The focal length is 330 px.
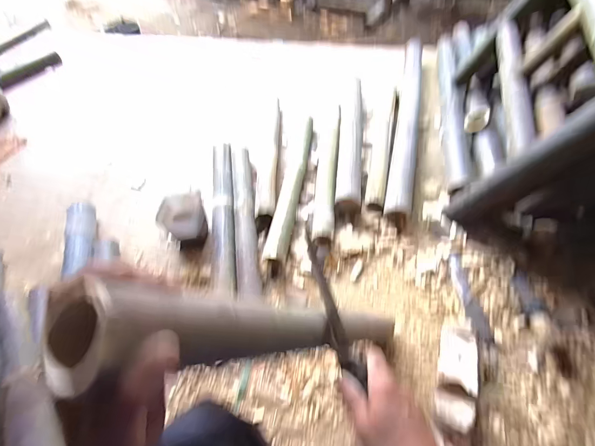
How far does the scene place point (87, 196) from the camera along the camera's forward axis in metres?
1.098

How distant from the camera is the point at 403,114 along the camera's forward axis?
1.122 m

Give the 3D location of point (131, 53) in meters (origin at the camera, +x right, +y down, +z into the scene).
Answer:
(-0.831, -0.852, 1.648)

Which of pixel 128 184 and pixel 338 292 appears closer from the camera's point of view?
pixel 338 292

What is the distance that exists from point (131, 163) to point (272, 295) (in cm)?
73.0

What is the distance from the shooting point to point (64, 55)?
1528 millimetres

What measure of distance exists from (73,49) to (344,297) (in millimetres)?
1741

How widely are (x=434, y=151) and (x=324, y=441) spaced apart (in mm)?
888

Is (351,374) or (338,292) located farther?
(338,292)

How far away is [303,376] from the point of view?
70.0 centimetres

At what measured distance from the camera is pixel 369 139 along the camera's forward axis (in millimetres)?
1108

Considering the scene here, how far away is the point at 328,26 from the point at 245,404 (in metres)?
2.150

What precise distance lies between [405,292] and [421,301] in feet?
0.133

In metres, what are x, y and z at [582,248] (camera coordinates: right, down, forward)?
(0.669, 0.060, 0.770)

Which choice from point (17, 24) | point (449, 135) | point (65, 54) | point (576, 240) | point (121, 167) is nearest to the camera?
point (576, 240)

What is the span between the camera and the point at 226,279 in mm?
812

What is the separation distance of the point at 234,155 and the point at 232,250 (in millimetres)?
363

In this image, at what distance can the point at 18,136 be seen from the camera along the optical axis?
1.232 metres

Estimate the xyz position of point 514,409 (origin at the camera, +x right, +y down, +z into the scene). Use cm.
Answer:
(40.8, 35.0, 61.6)

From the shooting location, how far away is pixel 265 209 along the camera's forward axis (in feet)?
3.072

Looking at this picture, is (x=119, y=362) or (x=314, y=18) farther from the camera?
(x=314, y=18)

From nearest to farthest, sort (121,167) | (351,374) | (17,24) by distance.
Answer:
(351,374)
(121,167)
(17,24)

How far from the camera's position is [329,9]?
2126 mm
